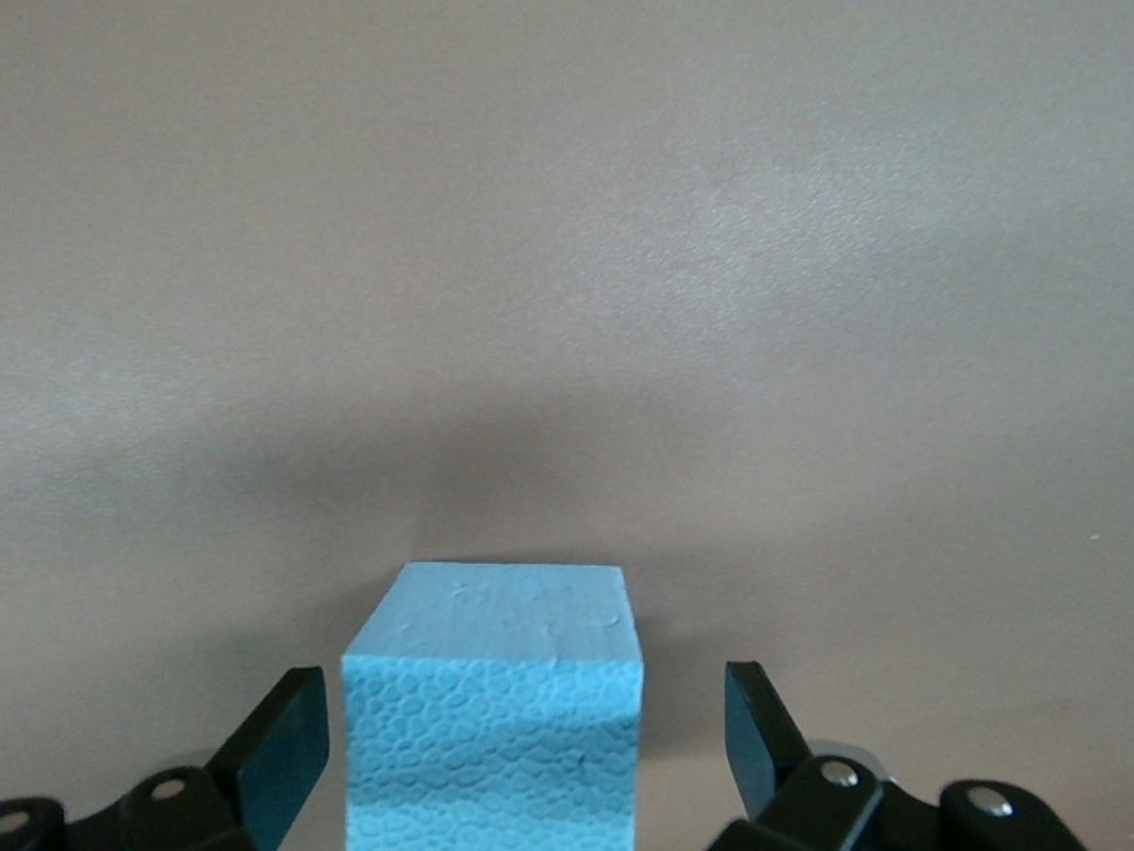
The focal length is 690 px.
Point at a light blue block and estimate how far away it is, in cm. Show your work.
Location: (493, 674)
Edges: (346, 706), (638, 706)
Apparent span = 638 - 346 = 292 px
Real span: about 5.6 cm
Distance from the camera = focal length * real span / apparent span = 690 * 5.6 / 292 = 13.2 cm
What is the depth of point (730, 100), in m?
0.18
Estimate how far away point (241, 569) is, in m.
0.19
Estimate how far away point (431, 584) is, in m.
0.17
